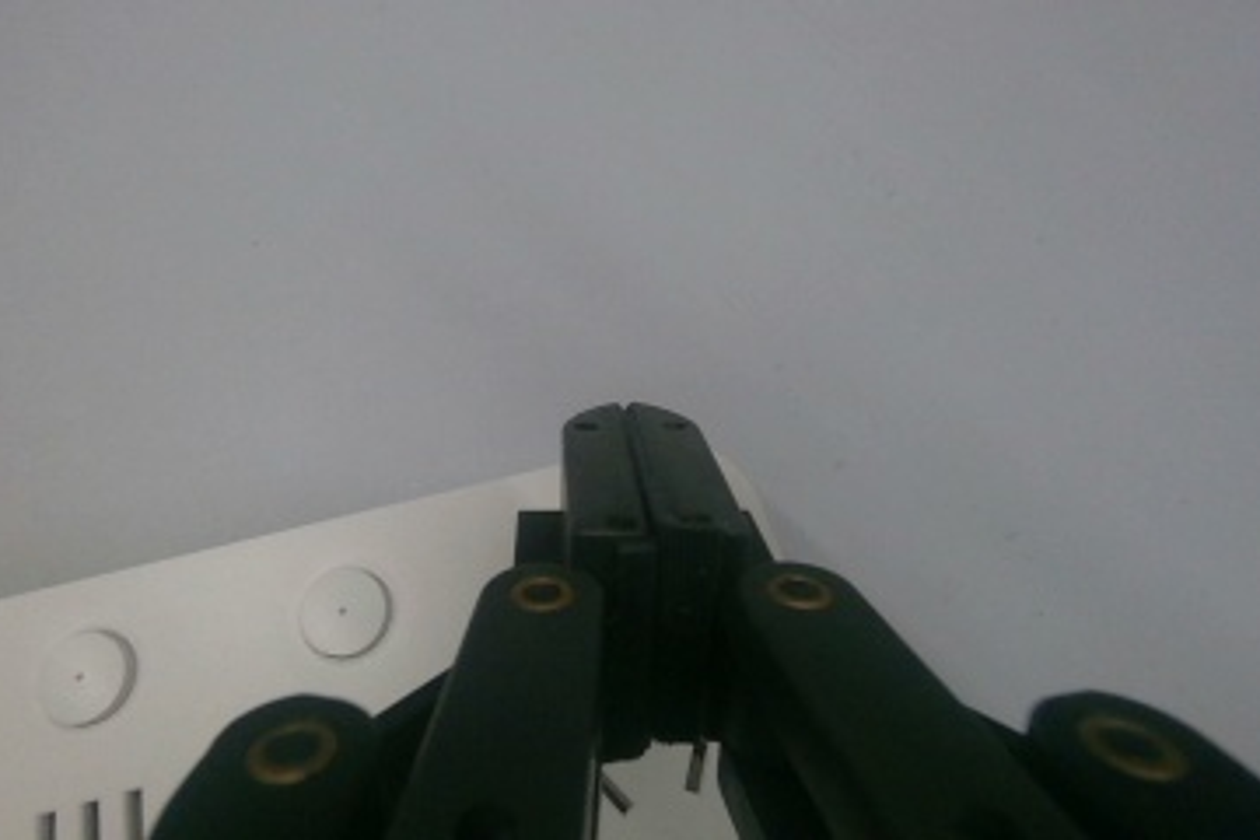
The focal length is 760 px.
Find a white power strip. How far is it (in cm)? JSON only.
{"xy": [15, 719], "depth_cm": 12.0}
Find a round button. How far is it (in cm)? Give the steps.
Pixel: (85, 677)
Endpoints: (87, 631), (87, 722)
Apparent size = 722 - 631 = 91 px
Real size ≈ 1.4 cm
Depth = focal length · real size / apparent size = 760 · 1.4 / 91 = 11.7 cm
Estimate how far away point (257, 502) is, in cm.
16.5
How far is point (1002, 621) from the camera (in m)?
0.156
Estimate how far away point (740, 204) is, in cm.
19.5
